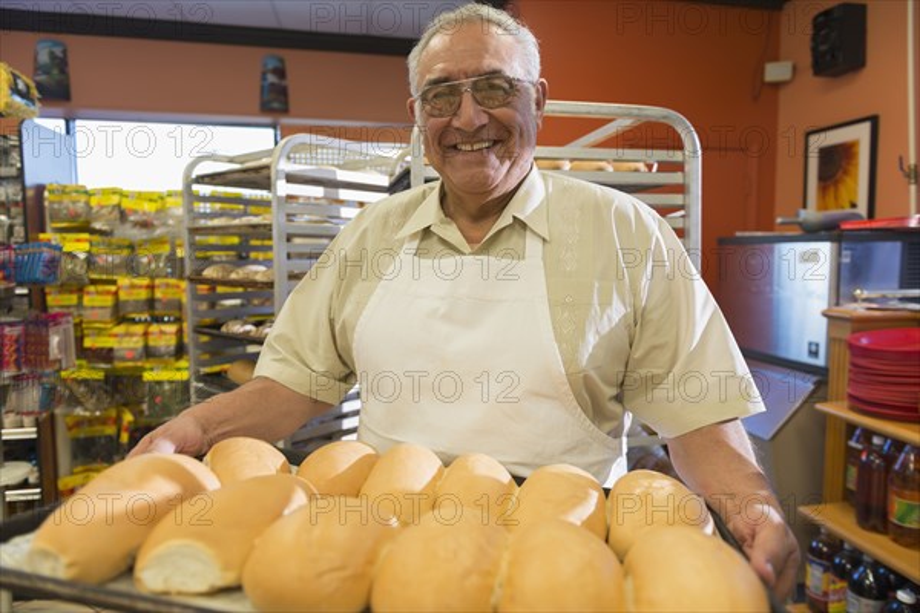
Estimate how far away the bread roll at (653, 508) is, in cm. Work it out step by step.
Opposite edges: (606, 513), (710, 513)
True span ≈ 12.4 cm
Apparent span = 710 - 606 = 104 px
Focal length ≈ 610 px
Depth = focal length * true span / apparent span = 610 * 12.4 / 104 = 72.7 cm
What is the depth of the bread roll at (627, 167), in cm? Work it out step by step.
Opposite edges: (612, 167), (648, 167)
True span ≈ 13.5 cm
Apparent span = 648 - 612 = 36 px
Depth = focal length * true span / apparent span = 610 * 13.5 / 36 = 228.8 cm
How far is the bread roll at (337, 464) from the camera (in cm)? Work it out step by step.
Opposite edges: (298, 468), (372, 468)
True span ≈ 10.4 cm
Apparent span = 372 - 298 = 74 px
Depth = focal length * true span / apparent span = 610 * 10.4 / 74 = 85.7 cm
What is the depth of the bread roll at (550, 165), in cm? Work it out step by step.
Opposite edges: (536, 164), (570, 165)
True span ≈ 13.1 cm
Apparent span = sqrt((570 - 536)^2 + (165 - 164)^2) = 34 px
Depth = focal length * true span / apparent span = 610 * 13.1 / 34 = 235.0 cm
